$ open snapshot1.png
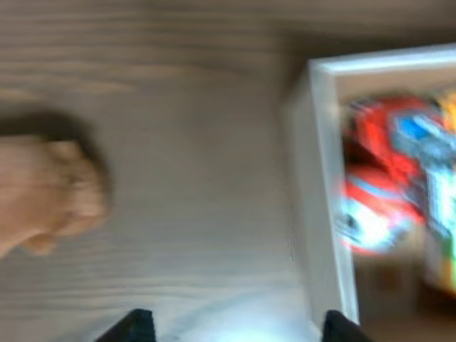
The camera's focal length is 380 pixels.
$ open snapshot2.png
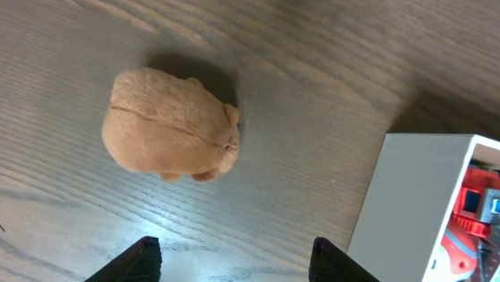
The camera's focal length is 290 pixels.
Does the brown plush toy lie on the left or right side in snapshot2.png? left
